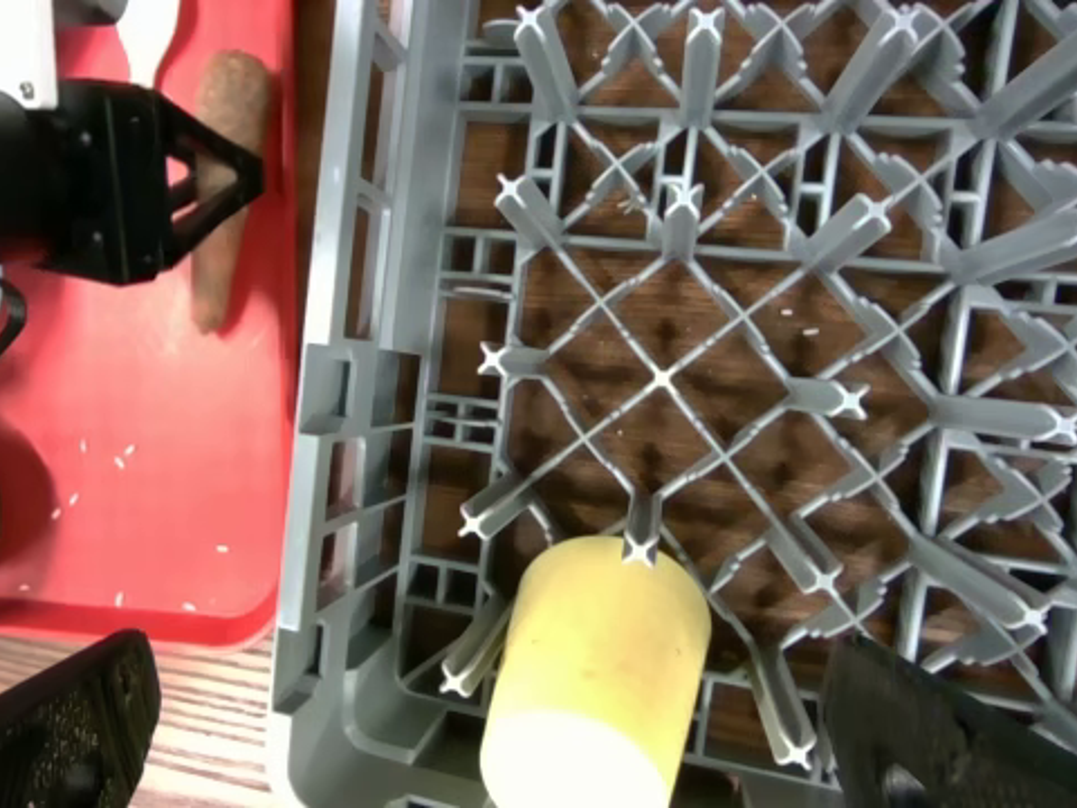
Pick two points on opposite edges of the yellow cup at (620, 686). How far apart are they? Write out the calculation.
Real size ≈ 5.7 cm
Edges: (502, 659), (694, 703)
Apparent size = sqrt((694 - 502)^2 + (703 - 659)^2) = 197 px
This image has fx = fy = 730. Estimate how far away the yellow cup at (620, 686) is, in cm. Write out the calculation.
Depth = focal length * real size / apparent size = 730 * 5.7 / 197 = 21.1 cm
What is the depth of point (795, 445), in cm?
29.0
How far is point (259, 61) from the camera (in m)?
0.320
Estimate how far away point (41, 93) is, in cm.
23.5
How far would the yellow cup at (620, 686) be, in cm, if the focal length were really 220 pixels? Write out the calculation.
Depth = focal length * real size / apparent size = 220 * 5.7 / 197 = 6.4 cm
